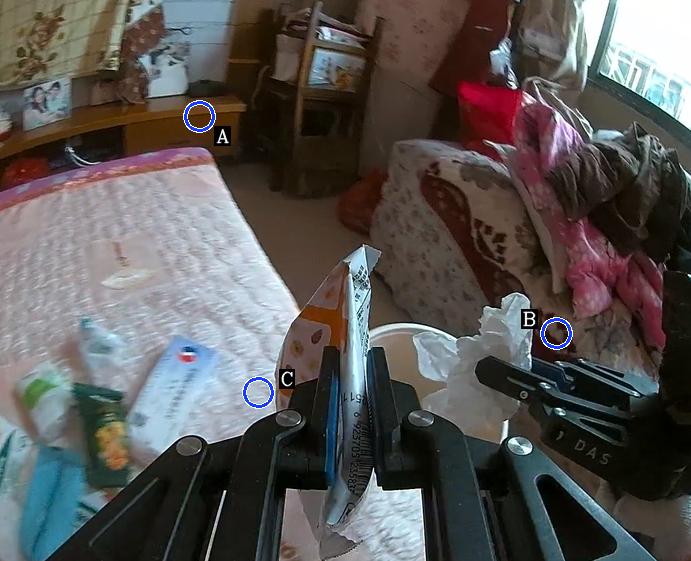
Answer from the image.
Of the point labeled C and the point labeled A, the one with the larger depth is the point labeled A.
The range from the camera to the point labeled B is 21.6 inches.
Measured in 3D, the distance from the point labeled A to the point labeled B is 57.6 inches.
